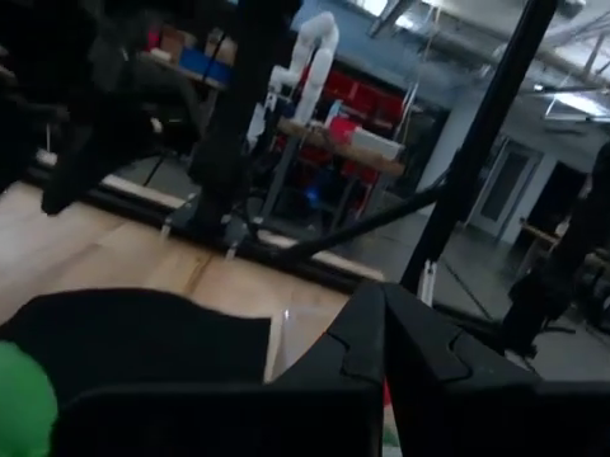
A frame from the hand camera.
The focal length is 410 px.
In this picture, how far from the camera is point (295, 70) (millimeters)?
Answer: 2268 millimeters
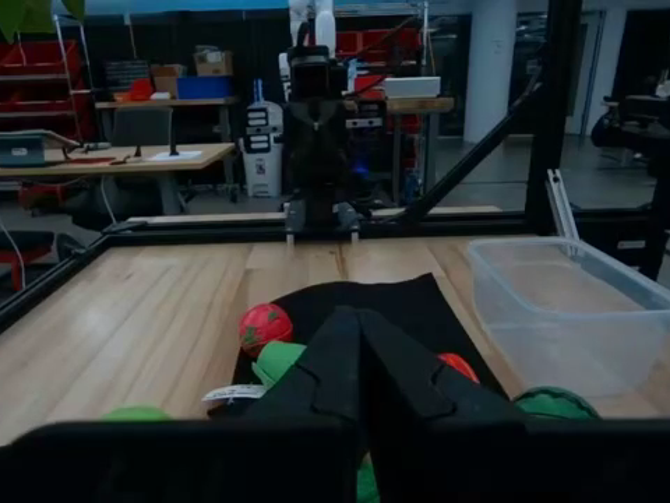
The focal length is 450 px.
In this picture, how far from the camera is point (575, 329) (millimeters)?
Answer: 335 millimeters
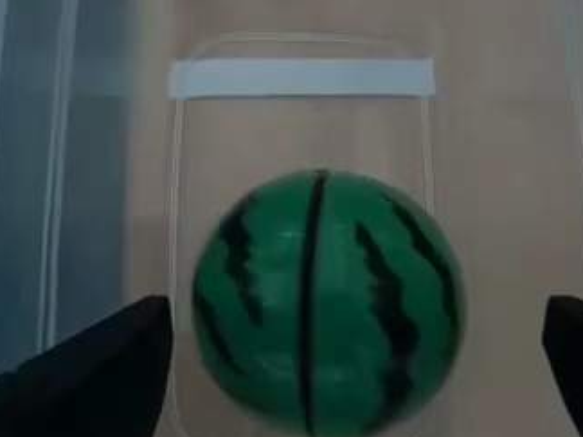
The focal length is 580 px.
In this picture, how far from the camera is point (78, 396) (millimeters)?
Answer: 72 millimeters
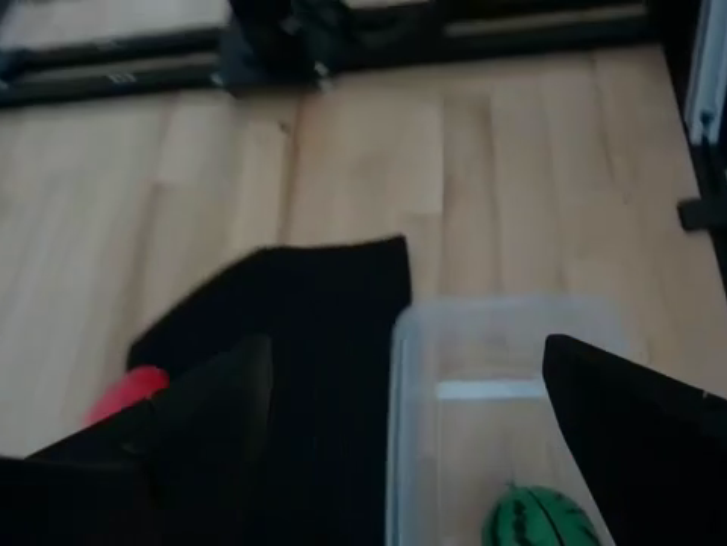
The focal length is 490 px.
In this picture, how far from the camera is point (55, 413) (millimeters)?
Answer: 399 millimeters
